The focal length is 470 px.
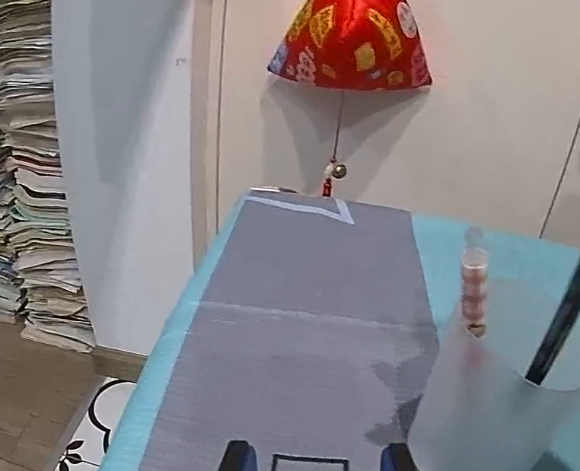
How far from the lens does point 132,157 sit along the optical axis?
664 mm

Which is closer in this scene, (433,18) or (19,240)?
(433,18)

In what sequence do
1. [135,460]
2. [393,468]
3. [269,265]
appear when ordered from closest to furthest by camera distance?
[393,468]
[135,460]
[269,265]

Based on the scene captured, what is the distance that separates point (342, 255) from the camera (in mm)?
389

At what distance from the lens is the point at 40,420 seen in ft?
2.560

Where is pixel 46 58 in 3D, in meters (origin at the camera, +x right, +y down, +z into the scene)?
(-0.408, -0.321, 0.677)

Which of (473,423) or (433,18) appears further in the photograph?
(433,18)

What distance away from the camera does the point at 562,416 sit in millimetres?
155

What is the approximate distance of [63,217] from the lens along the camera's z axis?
0.843 m

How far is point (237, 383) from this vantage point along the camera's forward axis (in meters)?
0.257

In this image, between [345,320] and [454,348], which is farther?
[345,320]

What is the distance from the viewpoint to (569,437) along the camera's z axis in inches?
9.10

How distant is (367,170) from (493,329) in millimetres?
497

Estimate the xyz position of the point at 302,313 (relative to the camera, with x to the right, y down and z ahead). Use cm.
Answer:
(0.9, 5.3, 31.6)

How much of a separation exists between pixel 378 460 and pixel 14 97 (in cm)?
84.0

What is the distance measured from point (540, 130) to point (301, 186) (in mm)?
364

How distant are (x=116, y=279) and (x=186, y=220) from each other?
193mm

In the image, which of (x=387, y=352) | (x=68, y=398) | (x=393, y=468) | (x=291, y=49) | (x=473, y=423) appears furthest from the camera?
(x=68, y=398)

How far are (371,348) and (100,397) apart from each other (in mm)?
758

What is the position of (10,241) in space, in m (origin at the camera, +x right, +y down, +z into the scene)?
(-0.612, -0.018, 0.898)

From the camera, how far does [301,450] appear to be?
0.219m

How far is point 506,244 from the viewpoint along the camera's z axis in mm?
441

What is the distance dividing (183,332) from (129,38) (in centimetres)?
46.8
